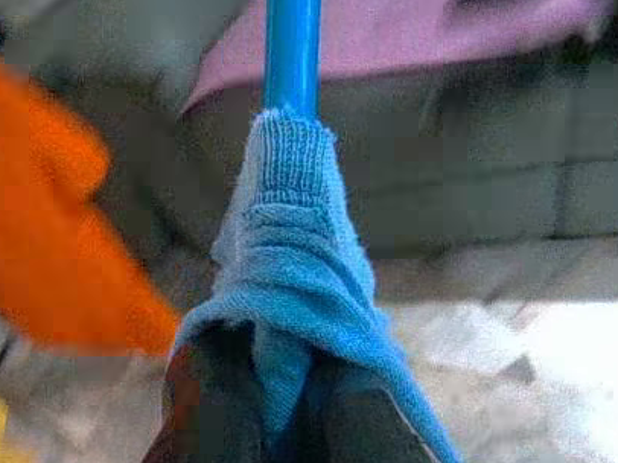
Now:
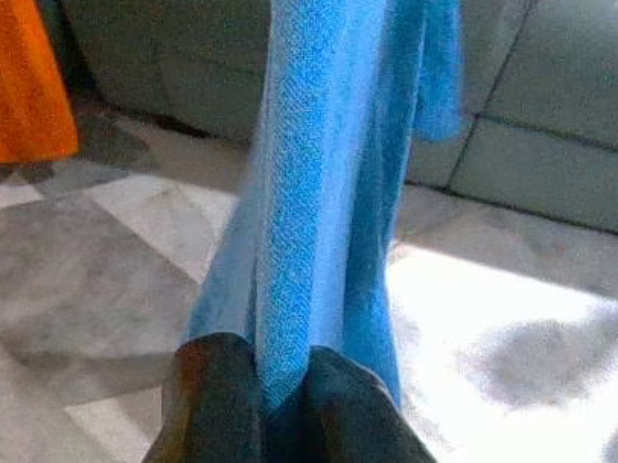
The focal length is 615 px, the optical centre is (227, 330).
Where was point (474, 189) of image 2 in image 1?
[586, 227]
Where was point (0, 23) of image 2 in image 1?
[102, 231]
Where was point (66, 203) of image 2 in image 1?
hidden
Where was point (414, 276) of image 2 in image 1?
[552, 334]
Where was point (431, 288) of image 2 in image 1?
[575, 341]
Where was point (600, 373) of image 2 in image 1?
out of view
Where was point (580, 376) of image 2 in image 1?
out of view
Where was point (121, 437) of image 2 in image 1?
out of view
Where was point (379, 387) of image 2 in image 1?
on the gripper
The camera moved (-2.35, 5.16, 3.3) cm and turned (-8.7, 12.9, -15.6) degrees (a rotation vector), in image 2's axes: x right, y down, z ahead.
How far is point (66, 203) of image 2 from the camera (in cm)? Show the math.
Match in image 1: hidden, so can't triangulate
Depth by eye ≈ 109.9 cm
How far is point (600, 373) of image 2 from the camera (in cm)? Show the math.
Match in image 1: out of view, so can't triangulate
Depth by eye ≈ 92.8 cm
